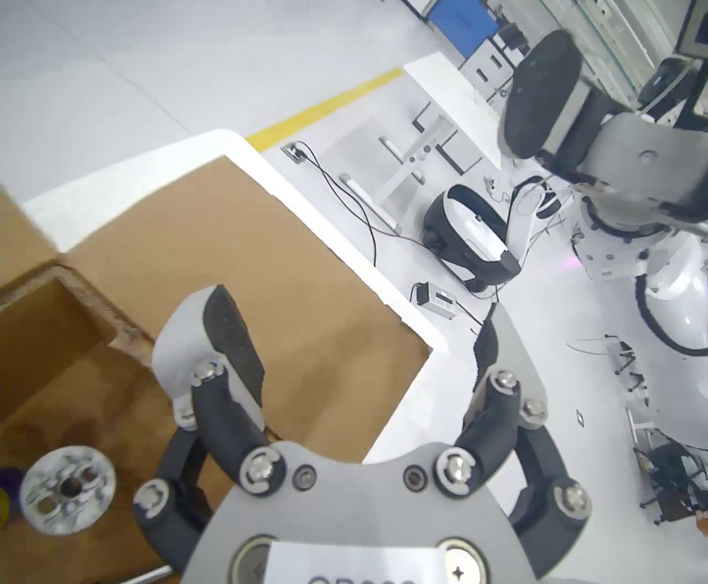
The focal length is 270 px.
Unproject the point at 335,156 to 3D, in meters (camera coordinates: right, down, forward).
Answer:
(-0.145, -0.817, 1.574)

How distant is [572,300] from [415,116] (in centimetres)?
289.2

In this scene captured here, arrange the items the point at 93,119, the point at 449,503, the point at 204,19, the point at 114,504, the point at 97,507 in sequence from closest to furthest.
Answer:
the point at 449,503, the point at 97,507, the point at 114,504, the point at 93,119, the point at 204,19

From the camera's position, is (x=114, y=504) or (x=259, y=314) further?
(x=114, y=504)

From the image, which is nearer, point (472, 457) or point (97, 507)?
point (472, 457)

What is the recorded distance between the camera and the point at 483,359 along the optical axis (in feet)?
0.34

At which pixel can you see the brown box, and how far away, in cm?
[249,249], 17.8 cm

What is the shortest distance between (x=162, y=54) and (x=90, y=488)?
175.9 centimetres

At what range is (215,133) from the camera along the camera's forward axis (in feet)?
1.38

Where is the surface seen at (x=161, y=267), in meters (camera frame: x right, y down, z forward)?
(-0.119, -0.015, 0.154)

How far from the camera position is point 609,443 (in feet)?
7.91

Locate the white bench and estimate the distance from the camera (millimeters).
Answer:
[166, 166], 351 millimeters

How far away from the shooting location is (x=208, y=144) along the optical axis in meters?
0.40

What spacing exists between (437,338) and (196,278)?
1.566ft

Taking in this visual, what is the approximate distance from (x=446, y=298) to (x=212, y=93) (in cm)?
160.1

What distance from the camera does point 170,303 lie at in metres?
0.15

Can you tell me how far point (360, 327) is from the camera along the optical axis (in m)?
0.21

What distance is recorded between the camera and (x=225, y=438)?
66 millimetres

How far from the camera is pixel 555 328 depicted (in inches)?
102.82

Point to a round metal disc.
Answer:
[69, 488]
